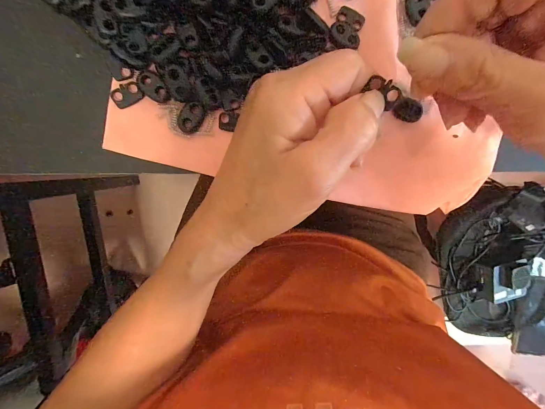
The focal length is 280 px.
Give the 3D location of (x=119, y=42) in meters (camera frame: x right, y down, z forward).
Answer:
(-0.091, -0.097, 0.164)

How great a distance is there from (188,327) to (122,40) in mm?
193

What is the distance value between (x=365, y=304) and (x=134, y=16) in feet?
0.979

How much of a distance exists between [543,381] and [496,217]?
3.496 ft

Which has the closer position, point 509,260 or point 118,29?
point 118,29

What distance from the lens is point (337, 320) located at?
25.4 centimetres

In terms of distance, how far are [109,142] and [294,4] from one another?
0.469 feet

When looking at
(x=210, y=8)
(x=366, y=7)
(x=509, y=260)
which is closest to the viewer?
(x=210, y=8)

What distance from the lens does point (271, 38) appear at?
17.2cm

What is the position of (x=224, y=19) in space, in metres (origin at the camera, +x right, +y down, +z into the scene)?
(-0.029, -0.109, 0.163)

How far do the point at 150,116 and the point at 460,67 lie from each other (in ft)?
0.556

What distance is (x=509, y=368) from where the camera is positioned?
1.138 metres

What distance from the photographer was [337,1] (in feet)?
0.590

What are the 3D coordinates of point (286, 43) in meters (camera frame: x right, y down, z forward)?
(0.009, -0.101, 0.174)

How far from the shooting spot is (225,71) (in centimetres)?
17.1

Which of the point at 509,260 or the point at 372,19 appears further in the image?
the point at 509,260

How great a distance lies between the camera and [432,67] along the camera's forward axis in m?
0.120

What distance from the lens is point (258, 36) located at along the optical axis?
6.68 inches

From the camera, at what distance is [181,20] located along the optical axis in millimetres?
161

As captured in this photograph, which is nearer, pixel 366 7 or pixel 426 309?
pixel 366 7

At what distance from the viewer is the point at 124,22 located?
0.161 metres

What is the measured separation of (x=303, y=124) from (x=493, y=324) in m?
0.656

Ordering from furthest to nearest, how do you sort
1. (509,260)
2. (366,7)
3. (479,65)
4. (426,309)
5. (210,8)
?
1. (509,260)
2. (426,309)
3. (366,7)
4. (210,8)
5. (479,65)
